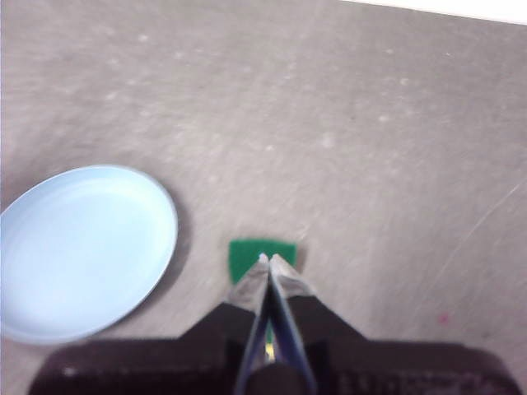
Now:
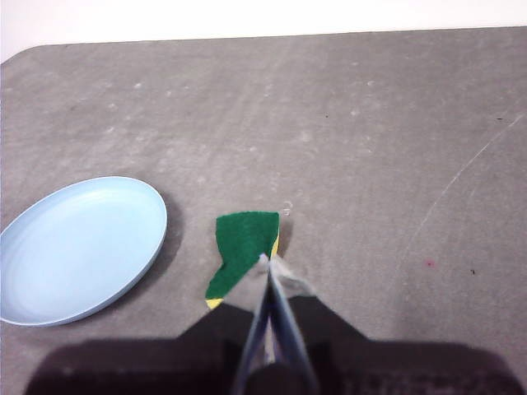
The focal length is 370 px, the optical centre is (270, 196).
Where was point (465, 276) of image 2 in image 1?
[478, 338]
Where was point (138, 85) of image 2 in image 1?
[144, 37]
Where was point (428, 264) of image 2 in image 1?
[443, 320]
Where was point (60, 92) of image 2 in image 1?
[54, 33]
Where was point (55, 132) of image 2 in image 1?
[49, 89]
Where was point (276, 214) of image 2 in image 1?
[293, 246]
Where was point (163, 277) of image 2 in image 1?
[169, 295]
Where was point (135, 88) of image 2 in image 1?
[140, 41]
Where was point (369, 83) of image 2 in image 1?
[403, 81]
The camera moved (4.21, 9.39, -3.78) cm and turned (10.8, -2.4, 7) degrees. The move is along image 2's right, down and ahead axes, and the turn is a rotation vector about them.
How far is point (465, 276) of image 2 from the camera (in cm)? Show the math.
Same point in image 1: (478, 338)
Lens distortion: small
Without the rotation = (478, 338) rotated by (-10.8, 2.4, -7) degrees = (542, 399)
Disparity in y = 399 − 276 = 123 px
Pixels from centre = 399 − 196 = 203 px
Depth = (focal length × move down − pixels from centre × move ahead) / disparity = (370 × 9.39 − 203 × (-3.78)) / 123 = (3474.3 − (-767.34)) / 123 = 4241.64 / 123 = 34.5 cm
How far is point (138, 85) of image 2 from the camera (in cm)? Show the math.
Same point in image 1: (144, 37)
Lens distortion: small
Without the rotation = (144, 37) rotated by (-10.8, 2.4, -7) degrees = (154, 130)
Disparity in y = 130 − 85 = 45 px
Pixels from centre = 130 − 196 = -66 px
Depth = (focal length × move down − pixels from centre × move ahead) / disparity = (370 × 9.39 − (-66) × (-3.78)) / 45 = (3474.3 − 249.48) / 45 = 3224.82 / 45 = 71.7 cm
